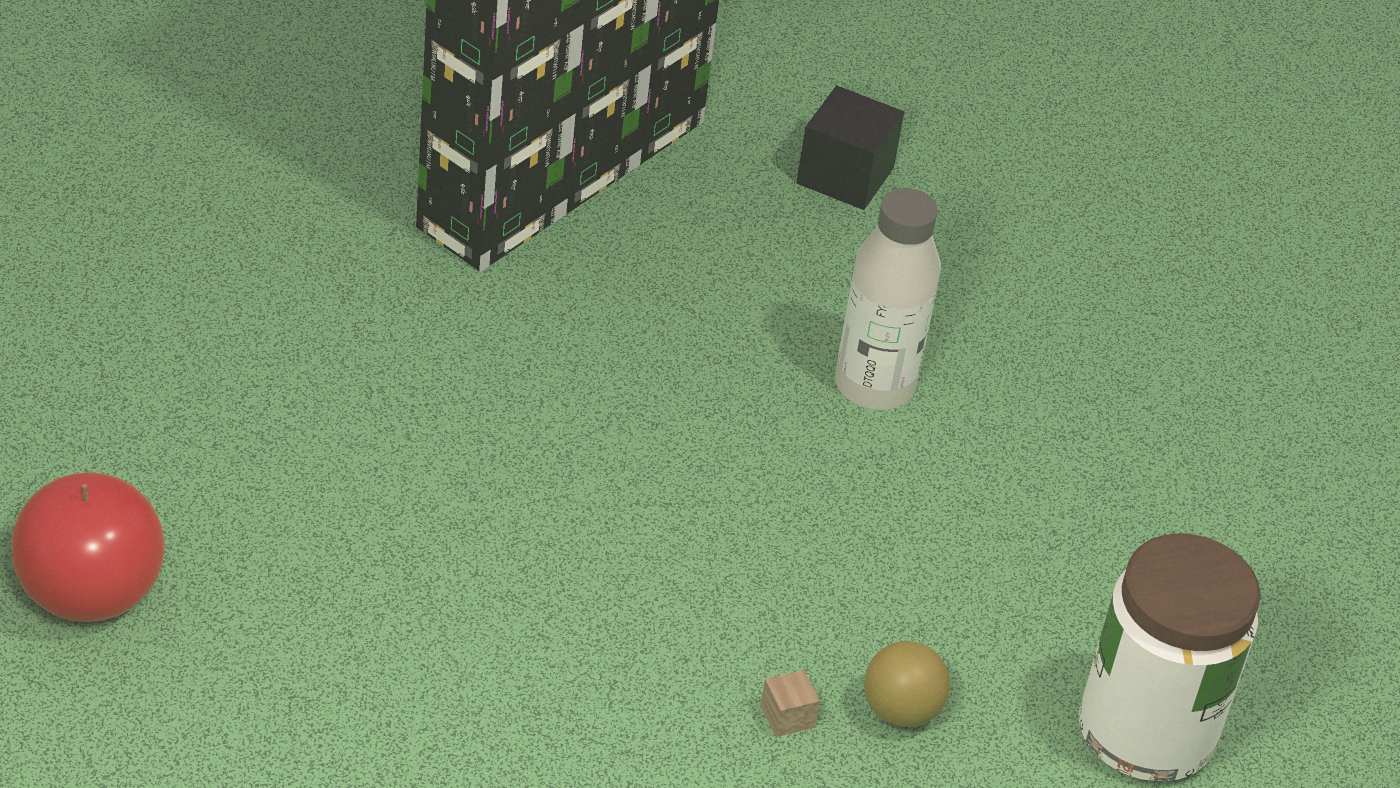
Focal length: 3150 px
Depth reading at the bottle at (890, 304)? Around 1.68 m
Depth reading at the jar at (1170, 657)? Around 1.50 m
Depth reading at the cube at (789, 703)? Around 1.55 m
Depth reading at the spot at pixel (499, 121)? Around 1.71 m
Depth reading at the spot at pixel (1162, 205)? Around 1.88 m
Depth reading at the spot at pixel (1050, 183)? Around 1.88 m
